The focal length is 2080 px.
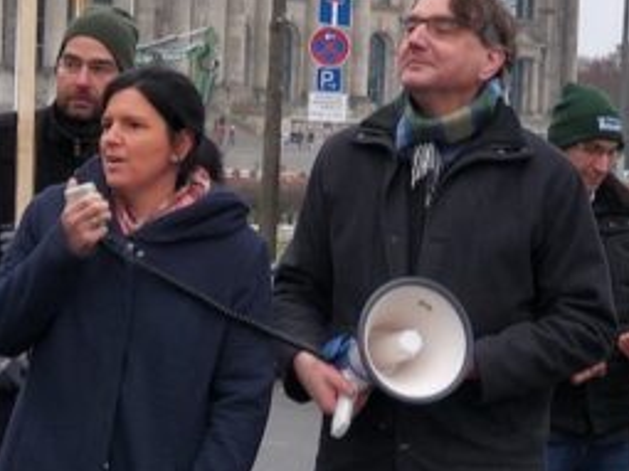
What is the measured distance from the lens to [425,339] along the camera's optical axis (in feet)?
17.1

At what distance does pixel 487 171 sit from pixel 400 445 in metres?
0.74

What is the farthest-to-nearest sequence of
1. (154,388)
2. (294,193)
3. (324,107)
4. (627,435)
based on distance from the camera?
(294,193) > (324,107) > (627,435) > (154,388)

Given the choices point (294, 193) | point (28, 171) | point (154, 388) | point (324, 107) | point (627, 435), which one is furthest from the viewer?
point (294, 193)

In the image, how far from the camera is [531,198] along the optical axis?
17.6 feet

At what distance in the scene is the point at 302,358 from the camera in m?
5.24

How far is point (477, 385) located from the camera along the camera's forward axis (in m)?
5.23

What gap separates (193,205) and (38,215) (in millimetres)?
397

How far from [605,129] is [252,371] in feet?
9.85

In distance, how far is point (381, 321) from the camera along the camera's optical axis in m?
5.21

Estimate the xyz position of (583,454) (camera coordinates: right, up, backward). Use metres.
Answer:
(0.97, -0.79, -7.58)

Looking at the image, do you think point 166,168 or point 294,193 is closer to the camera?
point 166,168

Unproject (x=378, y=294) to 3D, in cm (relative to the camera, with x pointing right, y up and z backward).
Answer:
(16, -15, -517)

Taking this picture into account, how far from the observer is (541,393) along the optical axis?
542 centimetres

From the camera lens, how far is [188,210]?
16.4ft

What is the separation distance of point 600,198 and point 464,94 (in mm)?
2463

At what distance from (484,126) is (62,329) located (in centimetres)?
125

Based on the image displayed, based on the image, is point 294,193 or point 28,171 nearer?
point 28,171

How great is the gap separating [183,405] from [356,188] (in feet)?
2.85

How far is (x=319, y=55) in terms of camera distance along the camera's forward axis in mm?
26441

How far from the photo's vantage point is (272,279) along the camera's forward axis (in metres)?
5.41

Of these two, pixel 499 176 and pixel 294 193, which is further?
pixel 294 193

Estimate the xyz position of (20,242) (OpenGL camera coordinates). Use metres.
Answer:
(-0.72, -0.02, -5.14)
